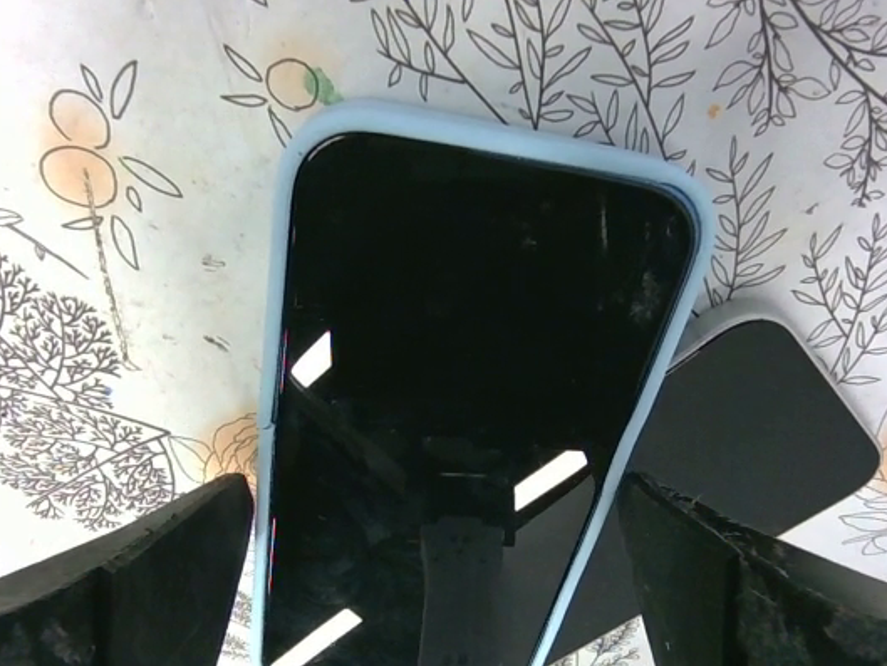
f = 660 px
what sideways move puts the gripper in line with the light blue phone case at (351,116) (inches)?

0.5 in to the left

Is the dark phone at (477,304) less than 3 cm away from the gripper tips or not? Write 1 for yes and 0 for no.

0

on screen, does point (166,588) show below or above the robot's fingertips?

below

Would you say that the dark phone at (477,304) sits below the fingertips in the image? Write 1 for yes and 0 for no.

0

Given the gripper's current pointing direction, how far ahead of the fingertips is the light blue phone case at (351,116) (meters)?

0.023 m

